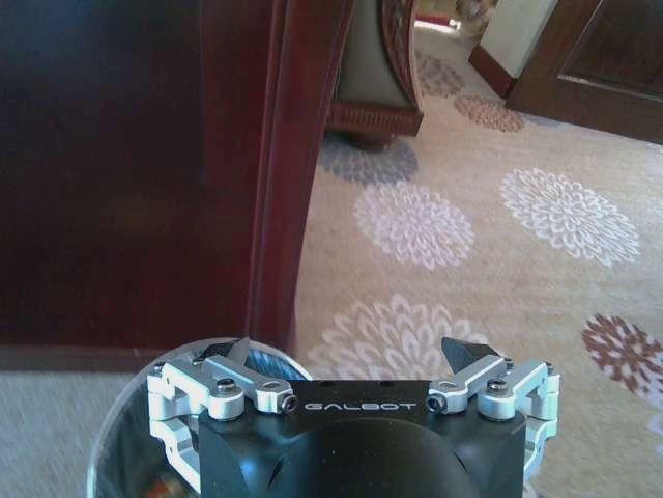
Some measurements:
The spot at (223, 202) is at a depth of 485 mm.
The camera is separated from the spot at (579, 305) by 970 mm.
Of the pair the spot at (598, 363) and the spot at (82, 455), the one farther out is the spot at (598, 363).
From the viewpoint of this photo, the spot at (207, 46) is 371 mm away.
The spot at (443, 249) sits 1015 mm from the camera.
From the lens, the spot at (127, 103) is about 396 mm away.
